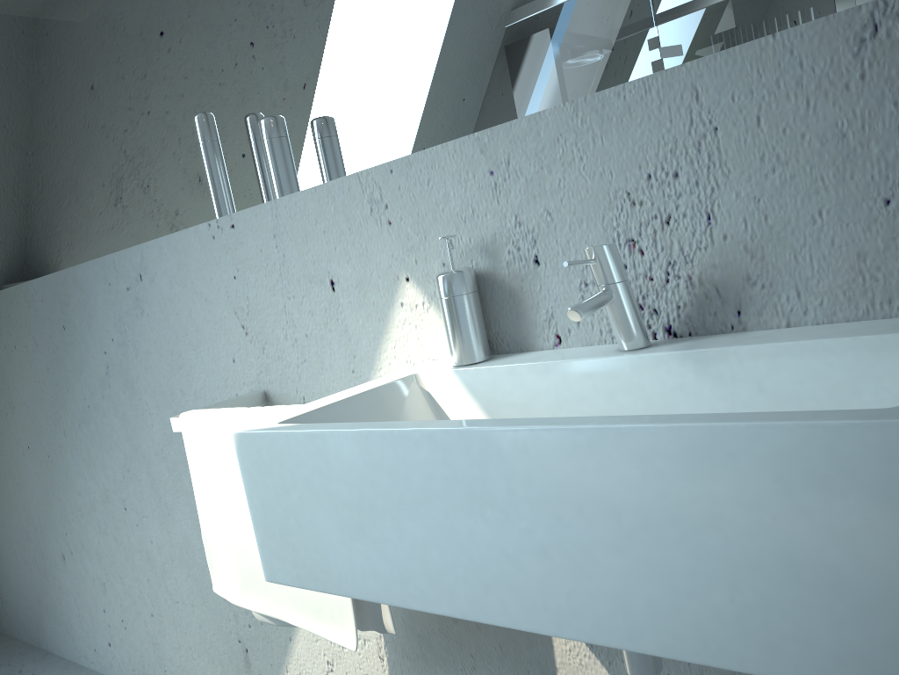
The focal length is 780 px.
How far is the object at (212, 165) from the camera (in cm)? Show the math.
Opposite edges: (203, 112), (226, 215)
Actual span ≈ 22.3 cm
Apparent span = √((226 − 203)² + (215 − 112)²) = 106 px
Depth = focal length × actual span / apparent span = 780 × 22.3 / 106 = 164.1 cm
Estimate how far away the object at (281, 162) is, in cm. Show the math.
Opposite edges: (271, 115), (287, 195)
Actual span ≈ 15.7 cm
Apparent span = √((287 − 271)² + (195 − 115)²) = 82 px
Depth = focal length × actual span / apparent span = 780 × 15.7 / 82 = 149.3 cm
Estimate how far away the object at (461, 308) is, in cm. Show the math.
Opposite edges: (448, 235), (472, 364)
Actual span ≈ 19.9 cm
Apparent span = √((472 − 448)² + (364 − 235)²) = 131 px
Depth = focal length × actual span / apparent span = 780 × 19.9 / 131 = 118.5 cm
